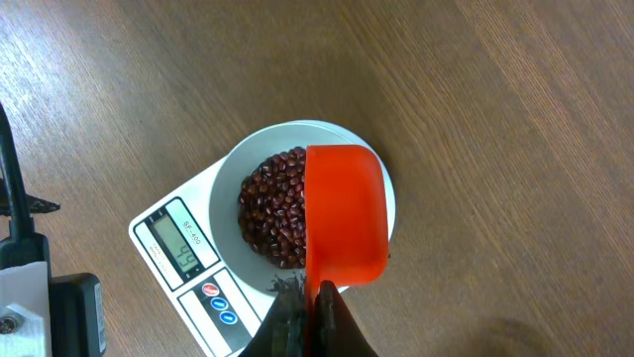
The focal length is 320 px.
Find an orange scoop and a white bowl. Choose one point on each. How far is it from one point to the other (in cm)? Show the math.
Orange scoop: at (344, 188), depth: about 9.9 cm
White bowl: at (302, 133), depth: about 23.3 cm
Offset in the image plane: about 4.0 cm
Depth offset = 23.3 - 9.9 = 13.4 cm
Straight-line distance = sqrt(offset in the image plane^2 + depth offset^2) = sqrt(4.0^2 + 13.4^2) = 14.0 cm
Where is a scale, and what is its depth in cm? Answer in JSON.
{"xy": [221, 306], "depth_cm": 28.2}
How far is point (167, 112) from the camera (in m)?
0.305
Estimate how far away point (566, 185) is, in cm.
30.4
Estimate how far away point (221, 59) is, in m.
0.306
